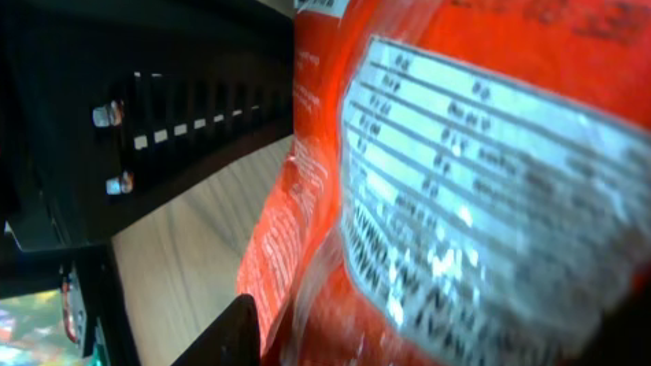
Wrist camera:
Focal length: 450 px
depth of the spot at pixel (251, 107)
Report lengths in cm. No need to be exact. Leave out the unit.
11
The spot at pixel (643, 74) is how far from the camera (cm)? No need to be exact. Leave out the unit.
5
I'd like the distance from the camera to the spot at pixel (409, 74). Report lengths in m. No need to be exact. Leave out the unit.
0.07
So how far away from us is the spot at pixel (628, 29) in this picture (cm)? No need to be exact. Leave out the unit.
5
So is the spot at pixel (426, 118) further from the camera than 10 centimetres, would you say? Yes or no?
No.
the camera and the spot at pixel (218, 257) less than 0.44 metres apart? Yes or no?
Yes.
